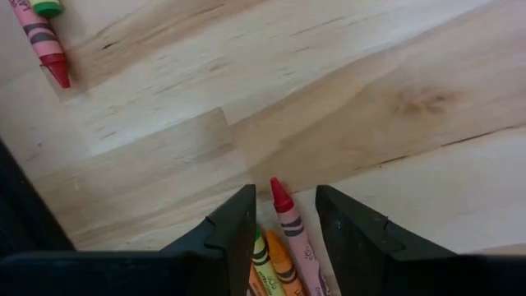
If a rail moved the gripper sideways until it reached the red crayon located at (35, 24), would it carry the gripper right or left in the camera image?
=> left
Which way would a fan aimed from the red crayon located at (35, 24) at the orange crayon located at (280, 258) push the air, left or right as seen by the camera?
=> right
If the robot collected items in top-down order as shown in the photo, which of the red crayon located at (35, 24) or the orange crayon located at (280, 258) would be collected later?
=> the orange crayon
